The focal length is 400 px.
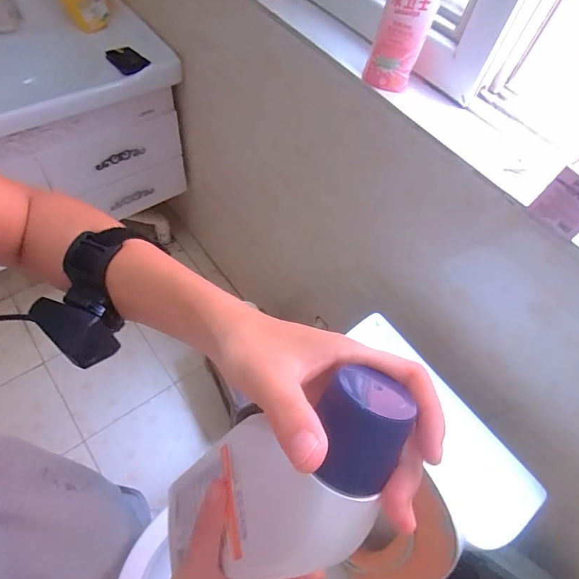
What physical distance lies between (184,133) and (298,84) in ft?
1.808

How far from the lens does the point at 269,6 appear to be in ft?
2.200

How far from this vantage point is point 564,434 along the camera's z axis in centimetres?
61.3

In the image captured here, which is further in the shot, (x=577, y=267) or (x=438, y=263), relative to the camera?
(x=438, y=263)

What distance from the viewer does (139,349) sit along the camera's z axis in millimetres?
1334

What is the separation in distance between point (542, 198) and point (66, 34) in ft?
3.932

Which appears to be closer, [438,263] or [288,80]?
[438,263]

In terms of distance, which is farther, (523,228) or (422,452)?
(523,228)

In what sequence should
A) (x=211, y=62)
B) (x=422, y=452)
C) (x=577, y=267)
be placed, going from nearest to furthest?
(x=422, y=452) < (x=577, y=267) < (x=211, y=62)

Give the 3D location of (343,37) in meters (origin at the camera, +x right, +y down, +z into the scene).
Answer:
(0.090, -0.423, 0.663)

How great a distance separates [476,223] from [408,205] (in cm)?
11.2

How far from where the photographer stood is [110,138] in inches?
40.74

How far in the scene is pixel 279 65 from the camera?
0.740 m

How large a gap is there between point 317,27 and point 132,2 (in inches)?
25.12

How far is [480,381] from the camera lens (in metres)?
0.694

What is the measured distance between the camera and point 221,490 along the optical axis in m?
0.246

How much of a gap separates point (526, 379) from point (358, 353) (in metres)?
0.556

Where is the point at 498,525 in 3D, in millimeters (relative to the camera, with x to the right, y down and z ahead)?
(279, 314, 536)

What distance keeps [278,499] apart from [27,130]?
1086 mm

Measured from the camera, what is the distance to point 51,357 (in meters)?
1.252

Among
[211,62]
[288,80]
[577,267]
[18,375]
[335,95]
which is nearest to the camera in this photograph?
[577,267]

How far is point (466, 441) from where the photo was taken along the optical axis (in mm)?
590

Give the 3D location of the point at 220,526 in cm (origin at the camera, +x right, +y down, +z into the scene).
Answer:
(-4.3, 14.6, 24.4)
